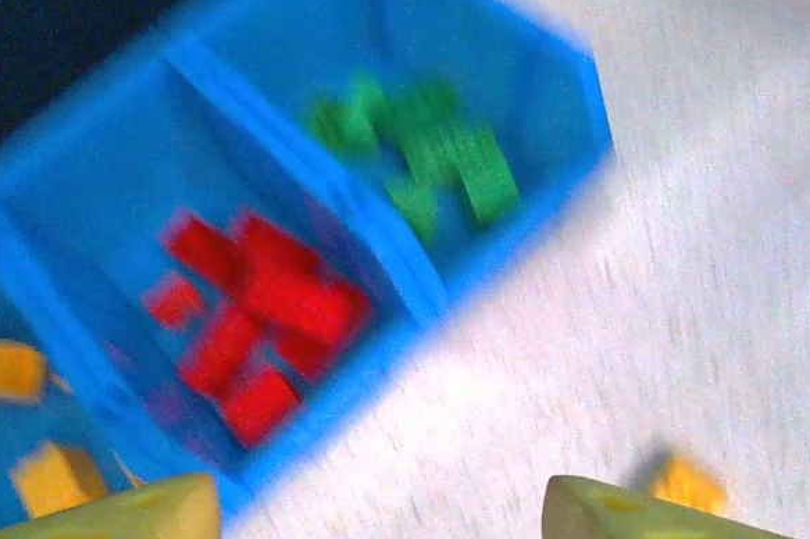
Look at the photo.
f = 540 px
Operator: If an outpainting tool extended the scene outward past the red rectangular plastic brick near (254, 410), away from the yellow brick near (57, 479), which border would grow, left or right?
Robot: Right
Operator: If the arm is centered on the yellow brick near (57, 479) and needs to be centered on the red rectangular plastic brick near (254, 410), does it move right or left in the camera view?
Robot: Right
